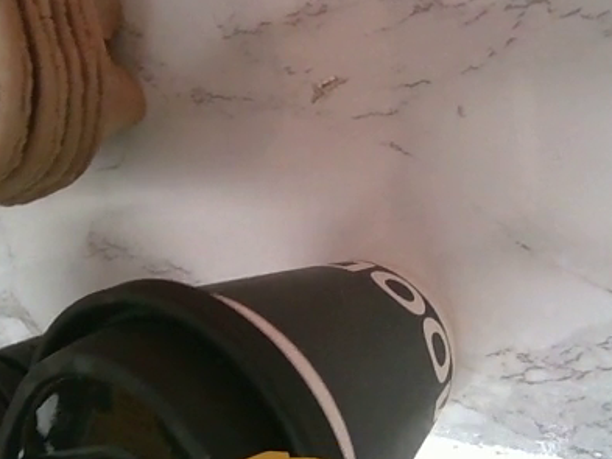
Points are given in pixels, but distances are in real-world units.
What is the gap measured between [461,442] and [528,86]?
0.388 feet

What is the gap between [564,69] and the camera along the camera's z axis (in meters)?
0.177

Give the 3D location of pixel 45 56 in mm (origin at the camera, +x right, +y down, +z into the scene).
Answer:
(-84, -56, 196)

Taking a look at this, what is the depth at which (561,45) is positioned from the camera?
177 millimetres

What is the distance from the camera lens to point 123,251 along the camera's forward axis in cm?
28.4

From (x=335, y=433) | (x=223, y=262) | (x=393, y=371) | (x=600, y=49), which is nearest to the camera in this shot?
(x=335, y=433)

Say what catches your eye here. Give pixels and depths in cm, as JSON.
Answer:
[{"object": "dark paper cup", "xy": [334, 355], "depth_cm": 12.8}, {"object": "round black lid", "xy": [21, 433], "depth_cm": 12.7}]

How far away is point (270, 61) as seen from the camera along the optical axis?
22.8 centimetres

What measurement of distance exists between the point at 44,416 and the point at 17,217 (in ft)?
0.757

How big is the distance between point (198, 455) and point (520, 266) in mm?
127

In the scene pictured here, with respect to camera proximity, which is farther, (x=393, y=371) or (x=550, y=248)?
(x=550, y=248)

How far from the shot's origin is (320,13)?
0.215 m

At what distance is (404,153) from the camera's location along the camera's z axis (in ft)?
0.674

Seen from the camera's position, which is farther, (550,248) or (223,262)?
(223,262)

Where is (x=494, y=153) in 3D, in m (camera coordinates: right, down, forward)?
(0.058, -0.023, 0.190)

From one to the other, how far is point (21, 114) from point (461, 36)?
0.140m

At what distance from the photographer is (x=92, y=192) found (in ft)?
0.950

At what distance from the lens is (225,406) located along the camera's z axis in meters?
0.106
